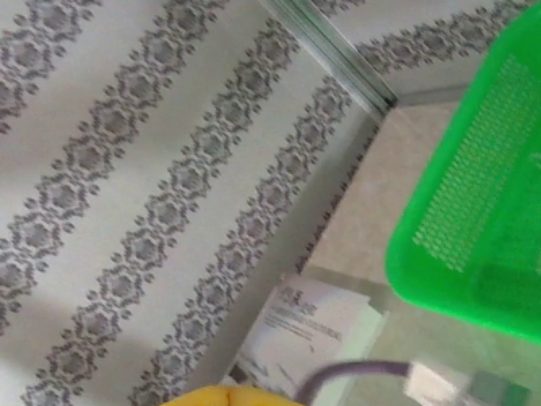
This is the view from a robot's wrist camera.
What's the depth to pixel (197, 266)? 77.6 cm
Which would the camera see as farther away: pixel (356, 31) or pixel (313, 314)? pixel (356, 31)
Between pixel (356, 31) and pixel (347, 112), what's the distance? 13.9 cm
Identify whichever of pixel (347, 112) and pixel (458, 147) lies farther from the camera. pixel (347, 112)
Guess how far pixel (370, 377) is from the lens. 59.4 cm
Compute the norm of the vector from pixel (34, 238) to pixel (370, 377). 43.9 cm
